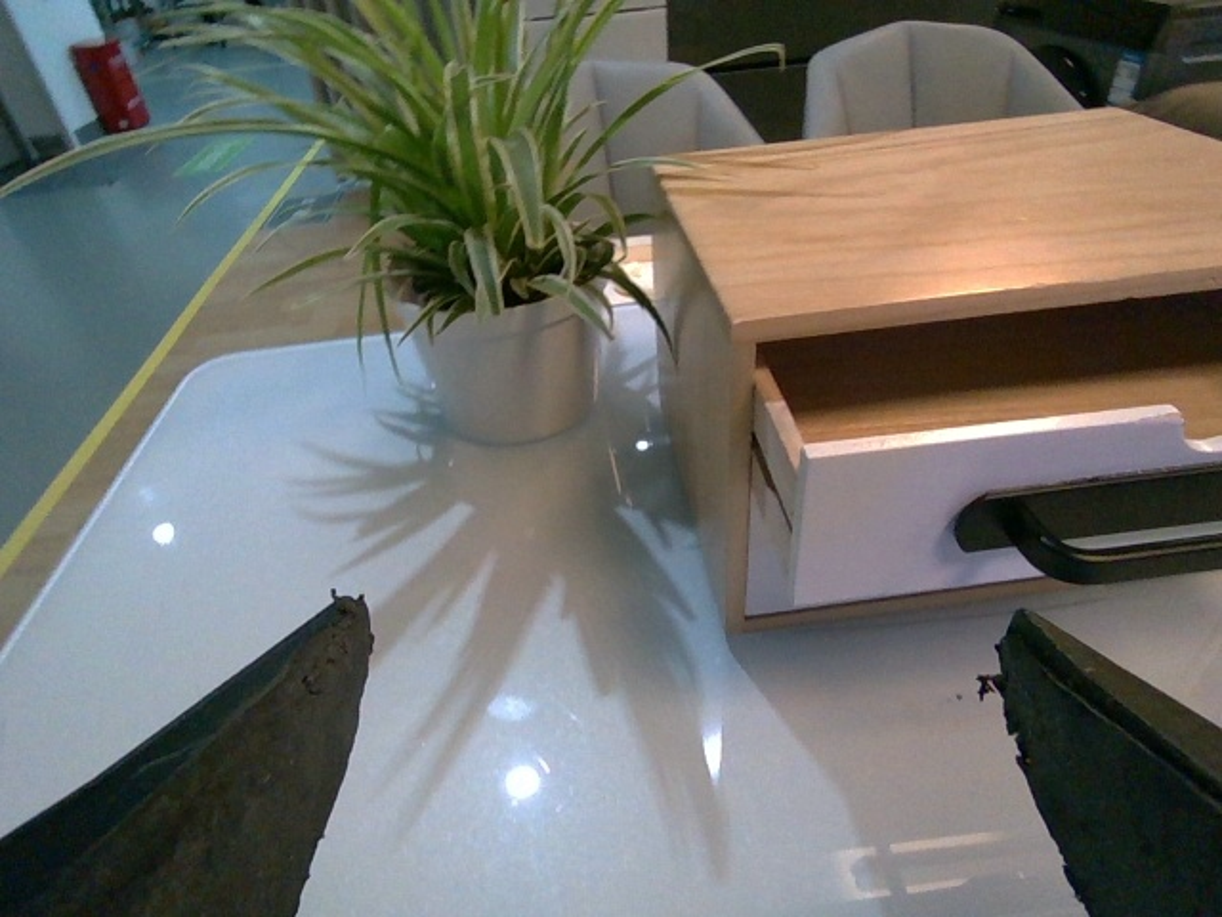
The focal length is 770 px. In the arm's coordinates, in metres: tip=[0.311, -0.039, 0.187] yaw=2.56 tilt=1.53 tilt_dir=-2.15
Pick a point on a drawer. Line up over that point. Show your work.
Drawer: at (955, 507)
Where the gripper would land: below the picture
Error right in the picture: about 0.115 m
Error up in the picture: about 0.163 m
Picture right, in the arm's axes = (cos(yaw), sin(yaw)) = (cos(2.56), sin(2.56)) = (-0.836, 0.549)
Picture up, in the arm's axes = (-sin(yaw), cos(yaw)) = (-0.549, -0.836)
Move = error right * picture right + error up * picture up = 0.115 * (-0.836, 0.549) + 0.163 * (-0.549, -0.836) = (-0.186, -0.073) m
Goal = tip + move = (0.311, -0.039) + (-0.186, -0.073) = (0.125, -0.112) m
Distance to move = sqrt((-0.186)^2 + (-0.073)^2) = 0.200 m
Lined up before the move (within 0.02 m)? 0.200 >= 0.02, so no
